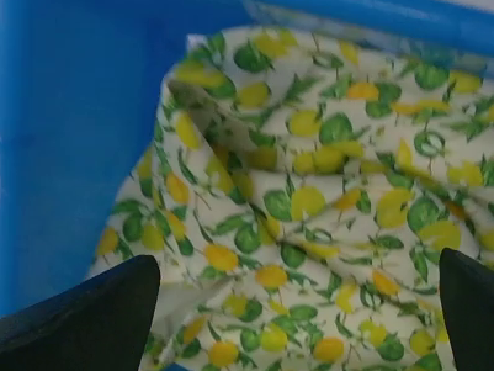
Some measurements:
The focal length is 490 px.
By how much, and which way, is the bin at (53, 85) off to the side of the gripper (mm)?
Left 118 millimetres.
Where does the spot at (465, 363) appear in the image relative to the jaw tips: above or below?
Below.
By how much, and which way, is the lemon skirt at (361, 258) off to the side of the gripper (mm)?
Right 37 millimetres.
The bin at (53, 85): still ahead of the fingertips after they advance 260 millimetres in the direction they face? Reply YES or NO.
NO.
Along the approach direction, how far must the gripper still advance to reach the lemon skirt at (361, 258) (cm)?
About 9.6 centimetres.
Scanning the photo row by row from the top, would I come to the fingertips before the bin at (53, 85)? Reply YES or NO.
NO.
